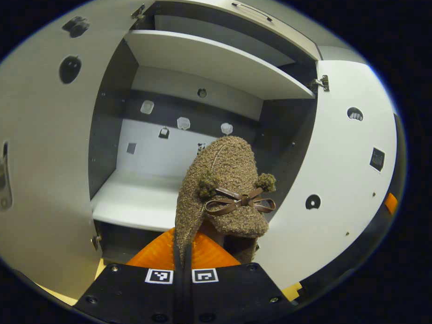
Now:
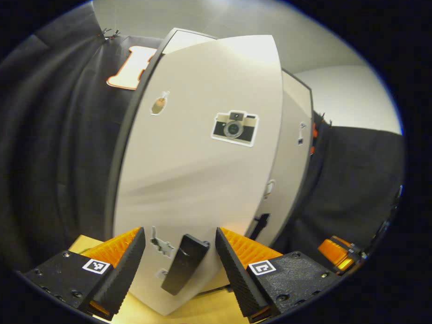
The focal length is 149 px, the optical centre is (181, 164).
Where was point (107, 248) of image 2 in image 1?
moved
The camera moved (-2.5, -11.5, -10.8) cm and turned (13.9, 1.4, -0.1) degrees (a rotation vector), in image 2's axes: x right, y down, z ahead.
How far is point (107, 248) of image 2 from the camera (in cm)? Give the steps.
Match in image 1: it moved, so can't triangulate
Depth ≈ 8.5 cm
